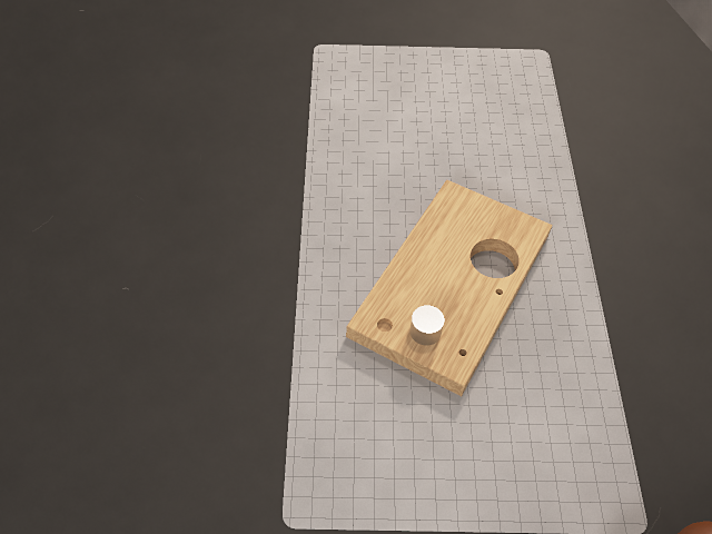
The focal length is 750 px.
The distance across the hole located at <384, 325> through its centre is 0.010 m.
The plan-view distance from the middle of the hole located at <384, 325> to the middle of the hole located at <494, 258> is 0.096 m.
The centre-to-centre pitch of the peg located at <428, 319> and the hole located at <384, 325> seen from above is 0.027 m.
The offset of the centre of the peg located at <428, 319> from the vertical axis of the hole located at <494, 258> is 0.080 m.
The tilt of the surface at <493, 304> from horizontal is 0°.
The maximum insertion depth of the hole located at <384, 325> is 0.004 m.
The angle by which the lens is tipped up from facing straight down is 35°.
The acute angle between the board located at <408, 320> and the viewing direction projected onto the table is 28°.
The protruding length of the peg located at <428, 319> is 0.016 m.
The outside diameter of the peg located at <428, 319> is 0.021 m.
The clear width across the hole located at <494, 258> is 0.034 m.
